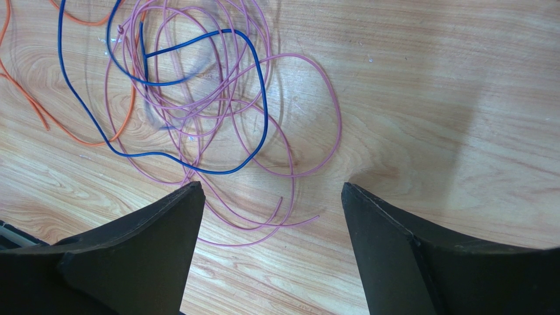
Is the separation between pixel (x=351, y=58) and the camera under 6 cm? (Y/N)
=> N
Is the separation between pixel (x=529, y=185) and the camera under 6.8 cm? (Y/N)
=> N
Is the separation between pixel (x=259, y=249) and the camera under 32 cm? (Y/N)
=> Y
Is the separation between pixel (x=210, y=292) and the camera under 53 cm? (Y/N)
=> Y
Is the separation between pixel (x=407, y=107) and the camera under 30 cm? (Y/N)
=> Y
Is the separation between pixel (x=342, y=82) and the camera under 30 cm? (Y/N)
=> Y
